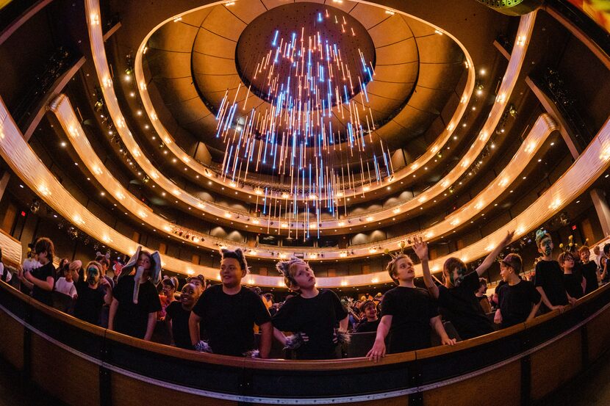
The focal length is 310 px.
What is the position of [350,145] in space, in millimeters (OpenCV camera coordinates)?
(3696, -4688, 25703)

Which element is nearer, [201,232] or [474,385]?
[474,385]

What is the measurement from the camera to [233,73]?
19.4 m

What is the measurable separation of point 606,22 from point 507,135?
526 inches

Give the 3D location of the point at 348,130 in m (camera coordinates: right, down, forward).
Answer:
(3.38, -5.62, 24.28)

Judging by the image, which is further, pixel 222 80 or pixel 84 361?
pixel 222 80

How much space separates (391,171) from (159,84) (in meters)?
17.9

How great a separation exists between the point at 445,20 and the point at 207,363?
14.5 m

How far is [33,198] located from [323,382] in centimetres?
1260

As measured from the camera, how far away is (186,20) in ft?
50.1

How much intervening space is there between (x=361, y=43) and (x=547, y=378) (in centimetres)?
1799

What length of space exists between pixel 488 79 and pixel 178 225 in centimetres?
2033

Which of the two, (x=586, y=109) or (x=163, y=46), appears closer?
(x=586, y=109)

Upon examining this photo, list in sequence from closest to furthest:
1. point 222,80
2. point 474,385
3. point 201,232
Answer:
point 474,385 → point 222,80 → point 201,232

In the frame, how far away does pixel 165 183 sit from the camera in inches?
776

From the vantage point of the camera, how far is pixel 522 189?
50.8ft

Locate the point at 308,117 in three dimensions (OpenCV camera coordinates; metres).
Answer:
(0.24, -6.23, 22.98)

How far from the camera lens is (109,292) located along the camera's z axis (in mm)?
3494

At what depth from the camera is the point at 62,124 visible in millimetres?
10781

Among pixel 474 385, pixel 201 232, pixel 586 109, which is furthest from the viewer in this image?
pixel 201 232

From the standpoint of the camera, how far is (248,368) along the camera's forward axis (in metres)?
2.36

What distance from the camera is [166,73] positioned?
1841 cm

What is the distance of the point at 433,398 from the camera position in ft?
8.05
